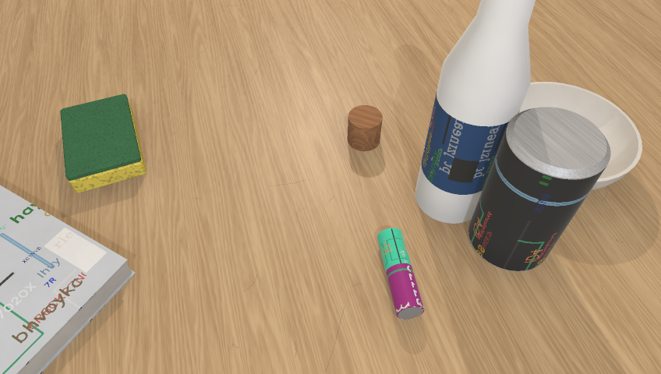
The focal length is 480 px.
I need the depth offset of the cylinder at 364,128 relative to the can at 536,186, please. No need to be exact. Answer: ~14 centimeters
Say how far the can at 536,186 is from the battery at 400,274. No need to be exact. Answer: ~12 centimeters
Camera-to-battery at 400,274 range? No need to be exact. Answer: ~36 centimeters
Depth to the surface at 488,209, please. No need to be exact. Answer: ~36 centimeters
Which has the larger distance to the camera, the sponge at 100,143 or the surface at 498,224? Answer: the sponge at 100,143
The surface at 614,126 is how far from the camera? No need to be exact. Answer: ~45 centimeters
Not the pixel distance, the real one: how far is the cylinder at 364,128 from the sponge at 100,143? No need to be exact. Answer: ~25 centimeters
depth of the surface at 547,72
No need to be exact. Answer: ~56 centimeters
